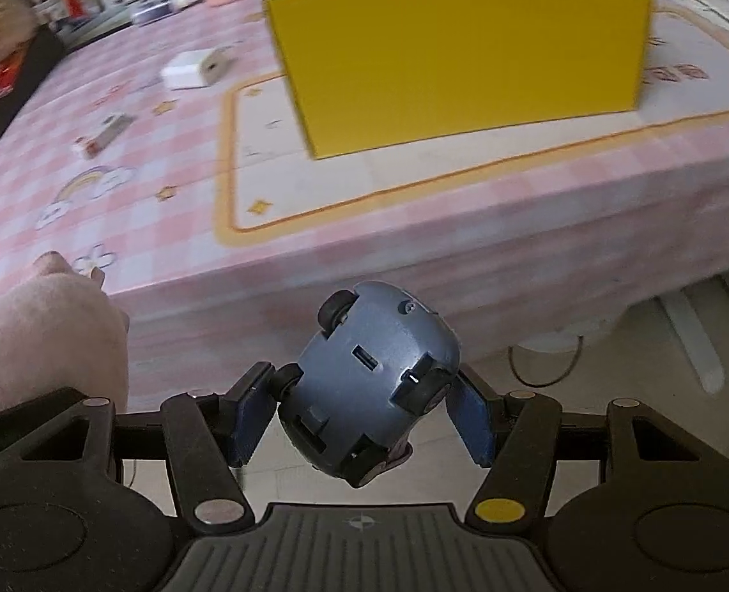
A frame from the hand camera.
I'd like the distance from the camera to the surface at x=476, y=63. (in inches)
10.3

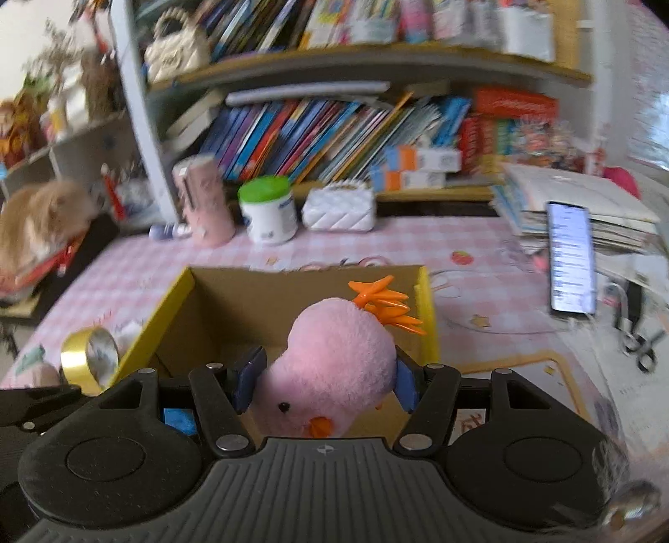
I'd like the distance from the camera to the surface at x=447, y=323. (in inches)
14.3

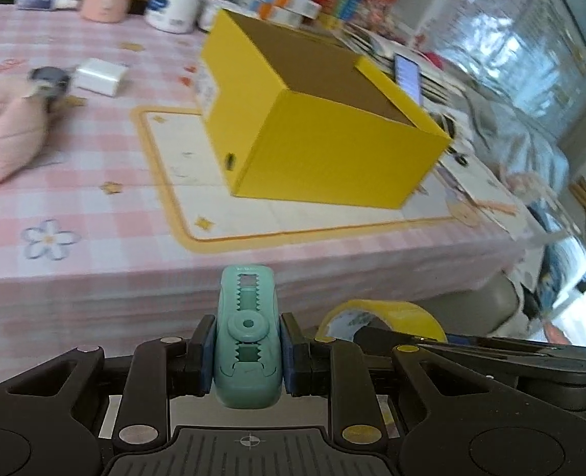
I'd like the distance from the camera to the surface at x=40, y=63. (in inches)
14.4

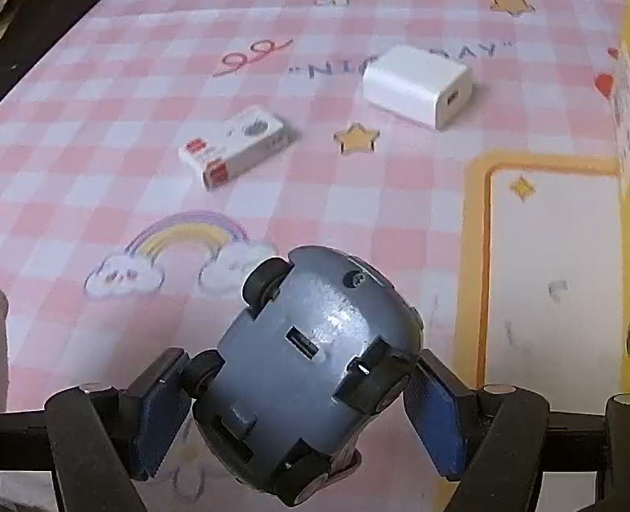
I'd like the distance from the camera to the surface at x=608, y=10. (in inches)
16.3

